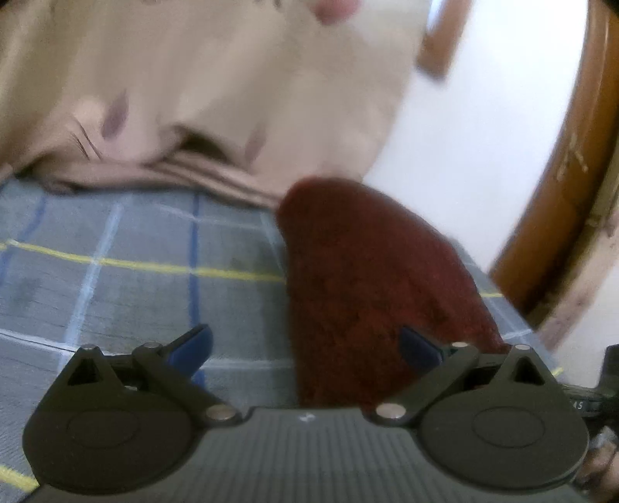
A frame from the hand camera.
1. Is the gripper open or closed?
It's open.
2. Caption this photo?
A robot gripper faces a soft-looking maroon object on a grey-blue checked cloth.
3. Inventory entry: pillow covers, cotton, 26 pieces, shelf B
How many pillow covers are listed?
The entry lists 26 pillow covers.
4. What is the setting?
It looks like a bedroom, with a checked cloth spread over what seems to be a bed.
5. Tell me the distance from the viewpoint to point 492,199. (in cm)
61.8 cm
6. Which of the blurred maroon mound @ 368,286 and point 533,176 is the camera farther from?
point 533,176
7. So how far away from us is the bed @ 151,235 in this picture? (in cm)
28.5 cm
